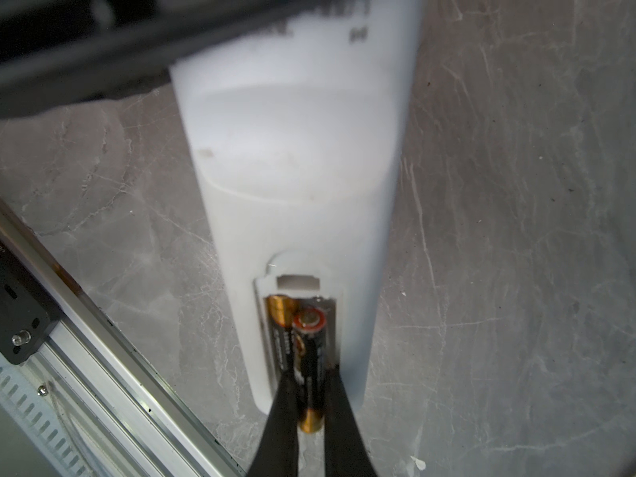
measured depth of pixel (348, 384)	9.5 centimeters
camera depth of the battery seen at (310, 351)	8.1 centimeters
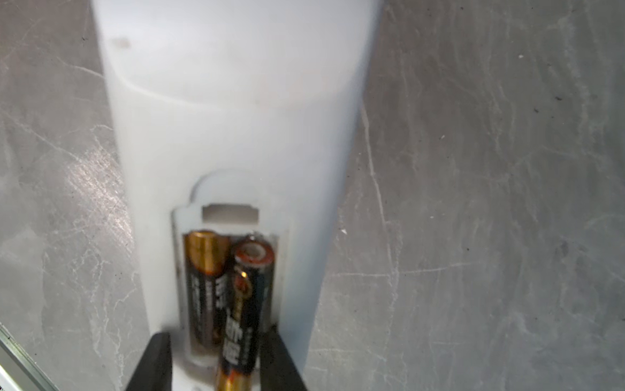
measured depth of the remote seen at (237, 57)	5.6 centimeters
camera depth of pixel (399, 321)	23.3 centimeters
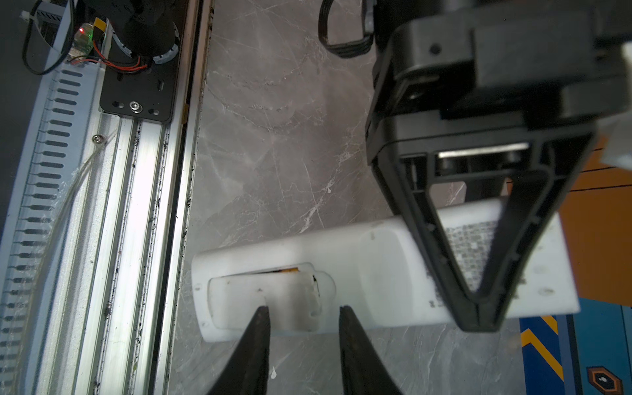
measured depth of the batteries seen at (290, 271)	11.1 centimeters
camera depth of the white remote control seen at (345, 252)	10.7 centimeters
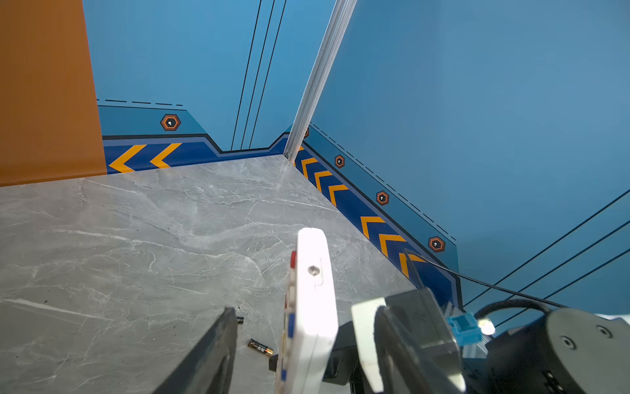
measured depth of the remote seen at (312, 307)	7.9 centimeters
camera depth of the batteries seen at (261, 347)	37.0 centimeters
